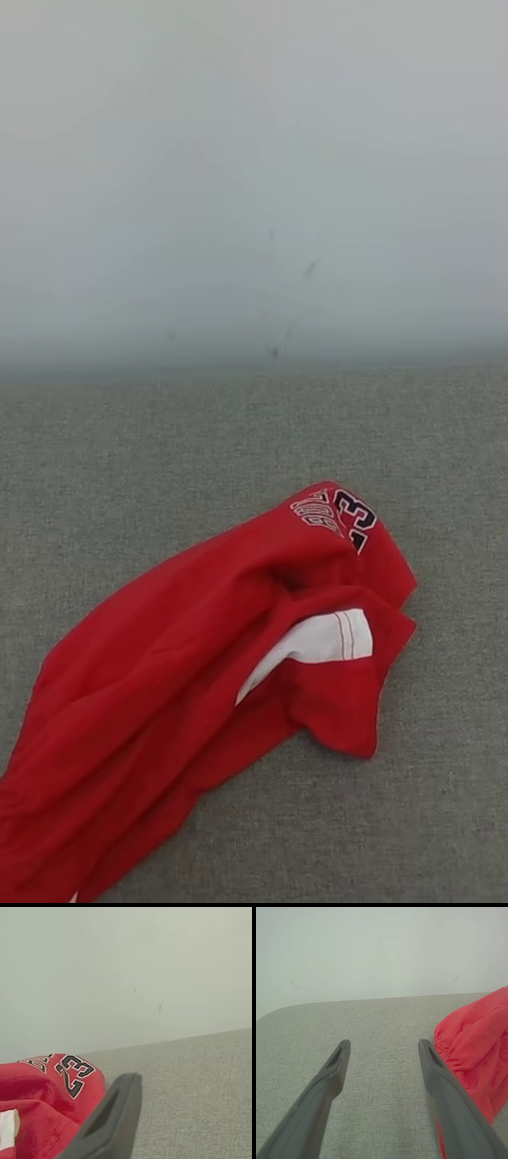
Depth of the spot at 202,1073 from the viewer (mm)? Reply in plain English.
382 millimetres or so.
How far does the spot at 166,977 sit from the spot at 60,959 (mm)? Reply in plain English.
They're about 171 millimetres apart.
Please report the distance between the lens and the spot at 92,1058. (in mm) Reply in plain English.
It's roughly 509 millimetres from the lens.
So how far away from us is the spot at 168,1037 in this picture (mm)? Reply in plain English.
685 millimetres from the camera.
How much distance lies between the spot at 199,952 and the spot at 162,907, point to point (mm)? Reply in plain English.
Close to 86 millimetres.
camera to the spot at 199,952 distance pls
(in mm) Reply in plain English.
622 millimetres from the camera.
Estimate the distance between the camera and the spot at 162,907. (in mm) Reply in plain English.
Looks like 615 millimetres.
